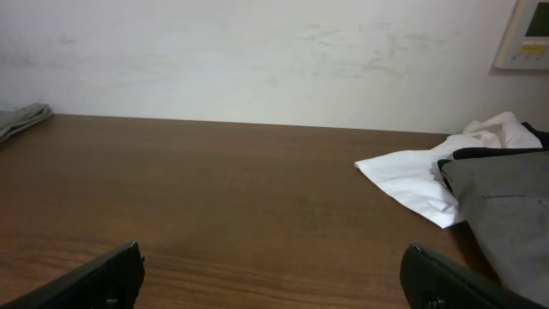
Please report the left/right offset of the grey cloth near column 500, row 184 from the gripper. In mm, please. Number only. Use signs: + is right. 290
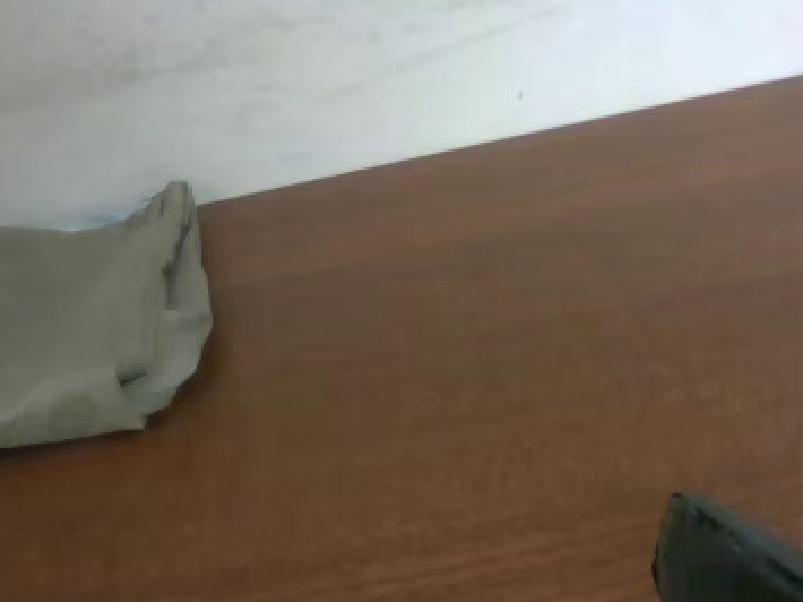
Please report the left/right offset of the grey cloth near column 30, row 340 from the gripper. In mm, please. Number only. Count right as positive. -177
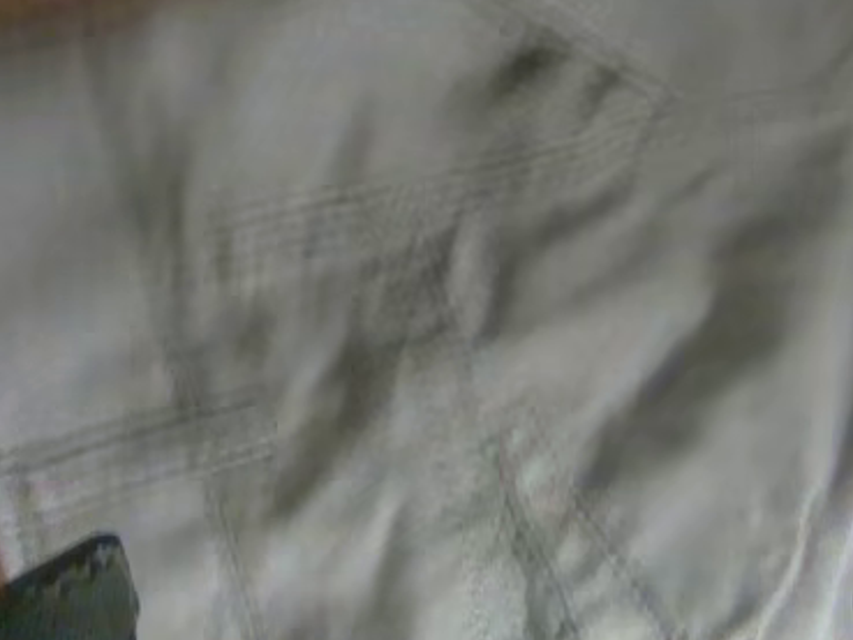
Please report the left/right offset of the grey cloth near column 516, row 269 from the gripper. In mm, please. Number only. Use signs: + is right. 5
